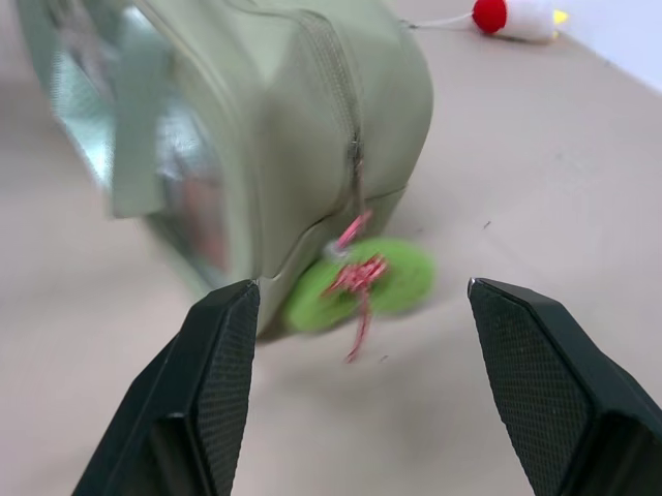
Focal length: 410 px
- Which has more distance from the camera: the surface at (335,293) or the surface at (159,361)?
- the surface at (335,293)
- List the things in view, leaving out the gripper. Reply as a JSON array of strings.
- ["pale green bag with a zipper", "green fuzzy charm with pink string", "red and white object with a yellow tip", "pale flat surface"]
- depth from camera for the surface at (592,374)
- about 6.3cm
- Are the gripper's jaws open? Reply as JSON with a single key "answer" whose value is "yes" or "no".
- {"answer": "yes"}
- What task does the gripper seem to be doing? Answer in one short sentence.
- It seems to be reaching for the zipper or the charm hanging from it on the bag.
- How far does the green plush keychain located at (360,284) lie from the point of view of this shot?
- about 18.6cm
